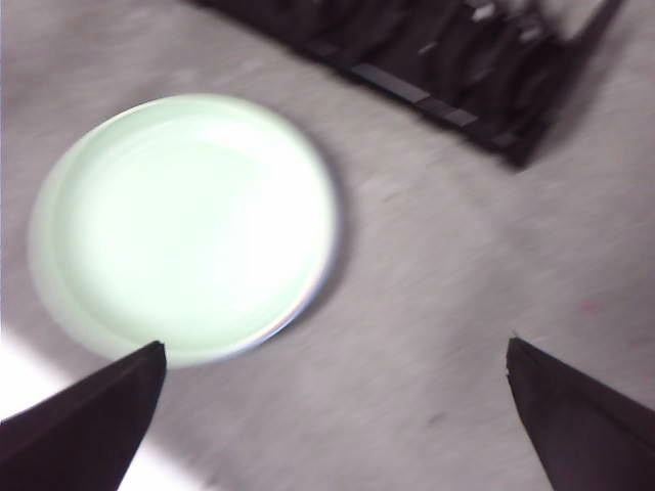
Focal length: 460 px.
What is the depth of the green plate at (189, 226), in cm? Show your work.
Real span ≈ 21.2 cm
Edge pixels: (123, 111), (244, 352)
Span in the image = √((244 - 123)² + (352 - 111)²) = 270 px
Distance from the camera = focal length · real span / span in the image = 460 · 21.2 / 270 = 36.1 cm
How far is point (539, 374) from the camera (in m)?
0.102
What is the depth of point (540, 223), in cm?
34.5
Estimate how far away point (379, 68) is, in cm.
37.8
